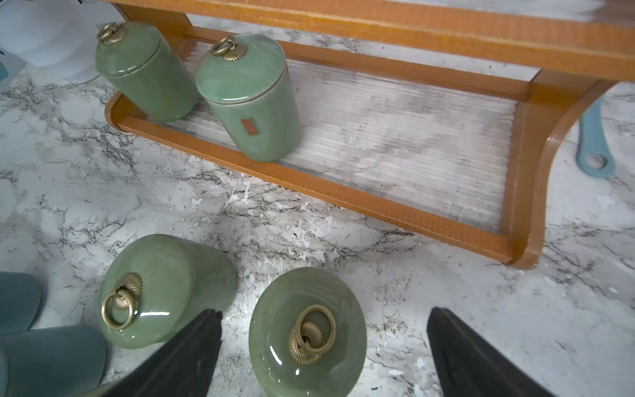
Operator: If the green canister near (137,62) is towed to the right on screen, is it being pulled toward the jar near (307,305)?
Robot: yes
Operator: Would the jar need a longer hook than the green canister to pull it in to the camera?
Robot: no
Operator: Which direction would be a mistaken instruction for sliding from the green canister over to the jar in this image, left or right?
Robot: left
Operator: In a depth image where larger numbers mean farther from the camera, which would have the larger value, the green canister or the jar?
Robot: the green canister
